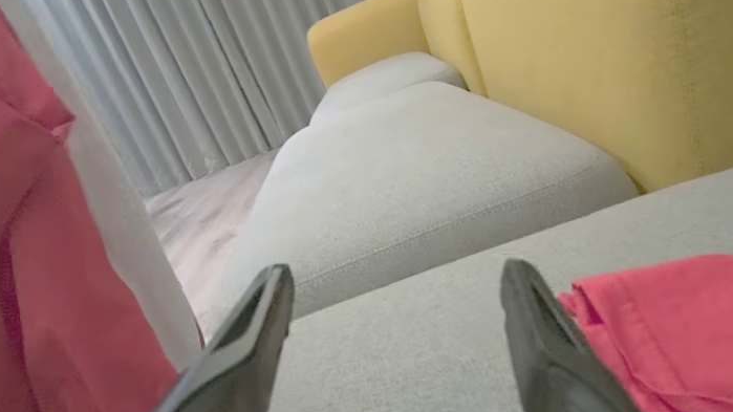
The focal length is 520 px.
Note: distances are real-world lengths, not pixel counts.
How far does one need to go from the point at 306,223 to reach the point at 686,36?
1.605 ft

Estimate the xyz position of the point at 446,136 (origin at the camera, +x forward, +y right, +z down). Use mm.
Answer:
(828, 128, -109)

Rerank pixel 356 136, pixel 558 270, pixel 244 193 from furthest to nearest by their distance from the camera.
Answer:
pixel 244 193
pixel 356 136
pixel 558 270

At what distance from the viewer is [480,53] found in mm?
1478

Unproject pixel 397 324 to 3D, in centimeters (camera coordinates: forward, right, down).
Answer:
(36.1, 2.3, 8.4)

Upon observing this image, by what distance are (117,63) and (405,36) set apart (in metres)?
2.081

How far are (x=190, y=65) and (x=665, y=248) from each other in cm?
368.7

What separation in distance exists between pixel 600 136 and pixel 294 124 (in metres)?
3.151

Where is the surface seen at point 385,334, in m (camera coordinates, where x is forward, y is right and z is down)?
(0.353, 0.013, 0.089)

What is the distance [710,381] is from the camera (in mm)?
170

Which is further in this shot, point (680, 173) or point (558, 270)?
point (680, 173)

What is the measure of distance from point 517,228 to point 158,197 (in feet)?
11.616

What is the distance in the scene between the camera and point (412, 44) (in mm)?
2707

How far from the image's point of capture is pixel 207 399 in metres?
0.076

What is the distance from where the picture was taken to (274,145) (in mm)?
3763

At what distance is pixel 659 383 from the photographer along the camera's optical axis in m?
0.179

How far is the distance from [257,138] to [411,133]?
296.8cm

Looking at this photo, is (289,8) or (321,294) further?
(289,8)

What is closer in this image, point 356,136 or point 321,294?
point 321,294

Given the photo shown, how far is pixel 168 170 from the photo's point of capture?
3.831 m

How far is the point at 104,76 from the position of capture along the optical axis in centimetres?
363.2

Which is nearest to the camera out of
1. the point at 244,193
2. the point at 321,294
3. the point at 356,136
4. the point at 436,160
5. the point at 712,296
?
the point at 712,296

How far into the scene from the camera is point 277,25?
3514mm
